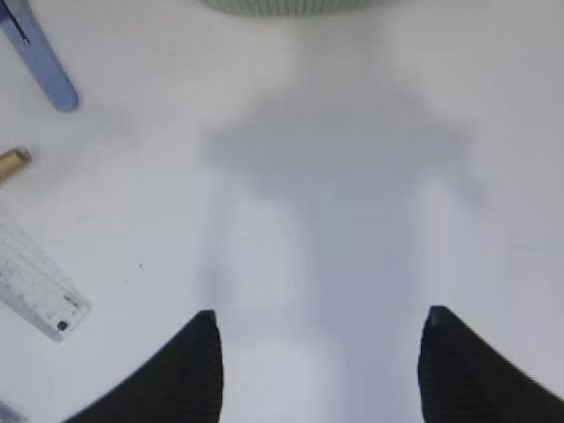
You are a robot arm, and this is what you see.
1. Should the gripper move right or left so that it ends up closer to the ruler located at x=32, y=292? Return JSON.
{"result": "left"}
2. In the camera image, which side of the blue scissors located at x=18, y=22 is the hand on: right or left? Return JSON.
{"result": "right"}
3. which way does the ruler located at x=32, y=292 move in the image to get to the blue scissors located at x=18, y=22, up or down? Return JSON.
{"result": "up"}
